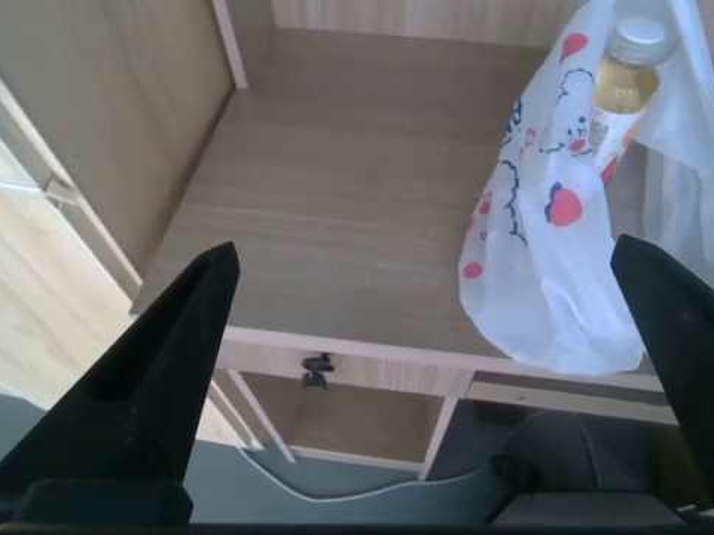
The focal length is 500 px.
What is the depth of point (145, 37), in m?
0.45
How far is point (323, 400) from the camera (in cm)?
102.9
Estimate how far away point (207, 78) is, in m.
0.57
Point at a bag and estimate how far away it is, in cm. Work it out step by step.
Location: (542, 297)
Opposite edges: (552, 50), (635, 367)
Apparent span = sqrt((635 - 552)^2 + (367 - 50)^2) = 328 px
True span ≈ 26.0 cm
Distance = focal length * true span / apparent span = 500 * 26.0 / 328 = 39.6 cm
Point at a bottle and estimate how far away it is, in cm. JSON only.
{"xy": [637, 46], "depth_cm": 38.6}
